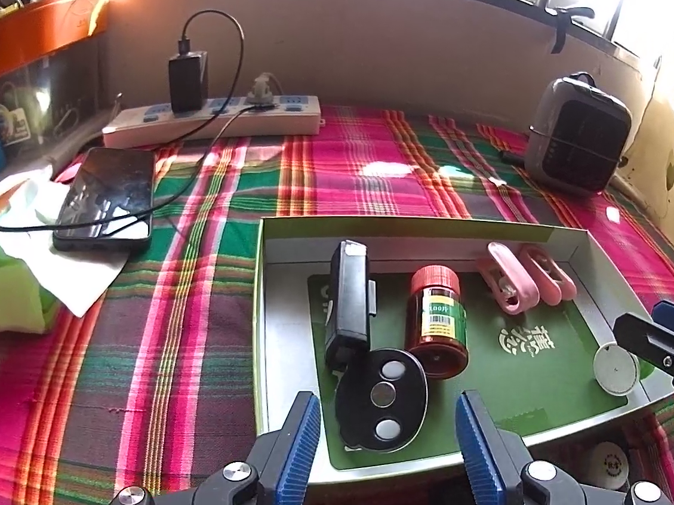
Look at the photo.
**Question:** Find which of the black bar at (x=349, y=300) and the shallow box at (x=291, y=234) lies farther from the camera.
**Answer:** shallow box

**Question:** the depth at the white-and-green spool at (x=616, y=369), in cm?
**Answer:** 19

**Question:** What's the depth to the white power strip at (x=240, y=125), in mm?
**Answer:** 334

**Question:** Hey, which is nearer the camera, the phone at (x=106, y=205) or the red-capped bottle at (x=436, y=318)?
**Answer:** red-capped bottle

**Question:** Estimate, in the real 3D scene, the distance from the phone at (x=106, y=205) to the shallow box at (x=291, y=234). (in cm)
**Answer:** 15

